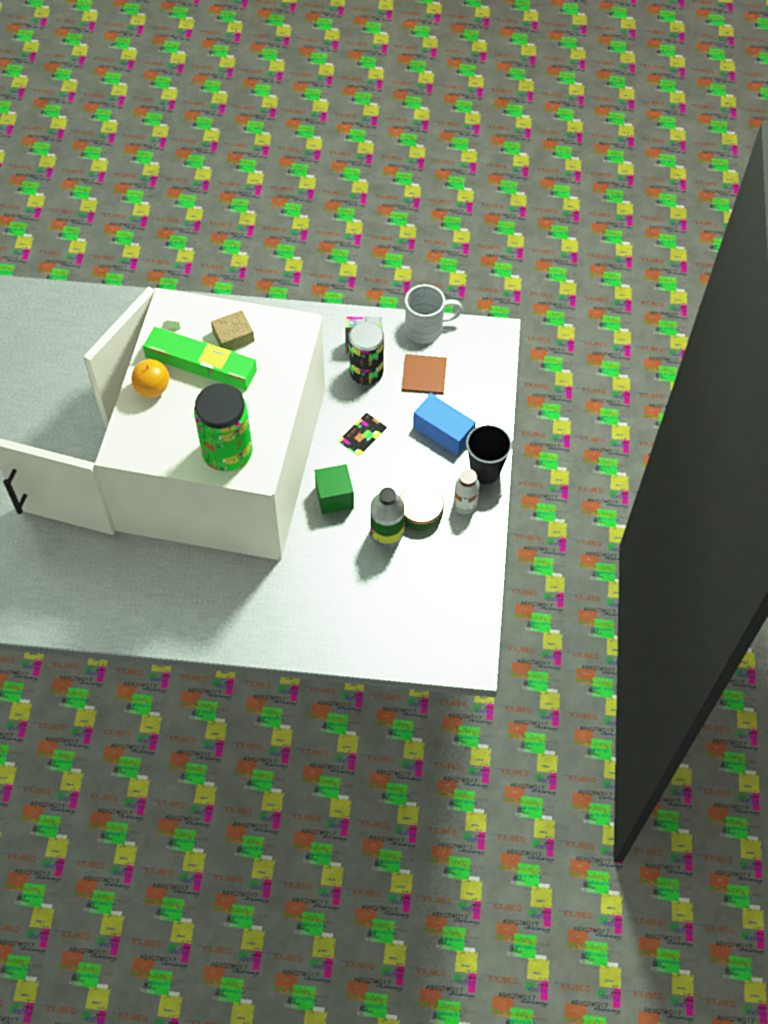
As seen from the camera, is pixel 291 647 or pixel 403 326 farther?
pixel 403 326

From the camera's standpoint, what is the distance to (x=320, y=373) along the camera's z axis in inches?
101.12

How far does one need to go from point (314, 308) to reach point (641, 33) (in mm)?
2247

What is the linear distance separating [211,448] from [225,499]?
0.118 meters

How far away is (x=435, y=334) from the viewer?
2712 mm

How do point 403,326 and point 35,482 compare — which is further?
point 403,326

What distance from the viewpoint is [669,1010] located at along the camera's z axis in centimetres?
299.1

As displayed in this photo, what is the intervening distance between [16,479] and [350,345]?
653 mm

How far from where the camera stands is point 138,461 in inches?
91.25

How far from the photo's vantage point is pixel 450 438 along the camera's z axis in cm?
256.9

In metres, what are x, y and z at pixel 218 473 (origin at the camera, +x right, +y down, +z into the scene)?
(-0.275, -0.064, 2.308)

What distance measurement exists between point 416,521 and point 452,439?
181 millimetres

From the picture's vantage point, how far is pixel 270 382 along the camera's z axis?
2.398 meters

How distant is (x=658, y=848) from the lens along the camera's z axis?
3.163 meters

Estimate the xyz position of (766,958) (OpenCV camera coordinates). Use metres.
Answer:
(0.837, 0.978, 3.046)

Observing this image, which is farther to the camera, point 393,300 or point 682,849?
point 393,300

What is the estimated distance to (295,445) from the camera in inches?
95.39
